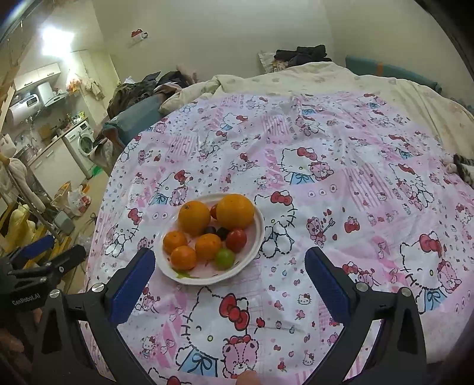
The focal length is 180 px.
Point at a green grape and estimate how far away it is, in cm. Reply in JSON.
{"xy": [224, 258], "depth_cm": 26.1}
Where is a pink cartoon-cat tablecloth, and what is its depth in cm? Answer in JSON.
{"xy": [341, 189], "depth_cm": 29.6}
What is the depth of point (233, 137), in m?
0.549
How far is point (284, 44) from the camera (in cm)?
114.5
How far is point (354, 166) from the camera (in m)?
0.316
